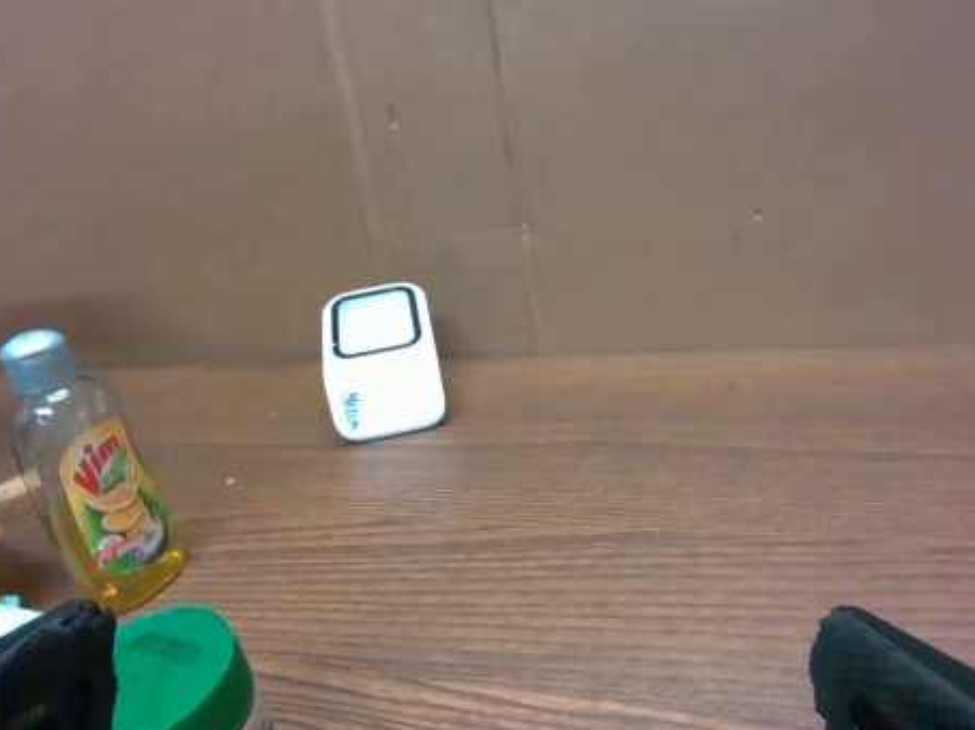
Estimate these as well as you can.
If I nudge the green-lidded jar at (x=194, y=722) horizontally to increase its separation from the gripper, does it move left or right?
left

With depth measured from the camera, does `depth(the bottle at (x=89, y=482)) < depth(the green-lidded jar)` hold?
no

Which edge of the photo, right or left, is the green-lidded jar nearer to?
left

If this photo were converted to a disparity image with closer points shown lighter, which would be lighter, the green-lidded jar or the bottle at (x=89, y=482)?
the green-lidded jar

